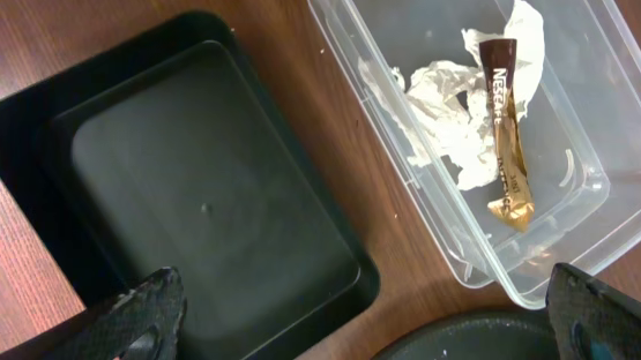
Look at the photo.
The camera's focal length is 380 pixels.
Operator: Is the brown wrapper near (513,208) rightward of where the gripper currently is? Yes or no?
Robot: yes
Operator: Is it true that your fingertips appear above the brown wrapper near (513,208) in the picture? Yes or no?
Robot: No.
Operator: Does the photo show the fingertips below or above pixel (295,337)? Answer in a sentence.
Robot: In the photo, the fingertips are above pixel (295,337).
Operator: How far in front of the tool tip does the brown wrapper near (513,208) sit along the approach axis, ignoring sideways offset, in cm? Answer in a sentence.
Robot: Looking down the gripper's axis, the fingertips are behind the brown wrapper near (513,208) by 21.4 cm.
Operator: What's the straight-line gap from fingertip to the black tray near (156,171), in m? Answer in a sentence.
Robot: Measured at the fingertips, my distance to the black tray near (156,171) is 0.278 m.
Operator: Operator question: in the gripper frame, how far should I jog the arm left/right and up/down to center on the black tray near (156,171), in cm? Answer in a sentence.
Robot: Aligning the claw with the black tray near (156,171) in the gripper's frame takes 17.7 cm left and 7.7 cm down.
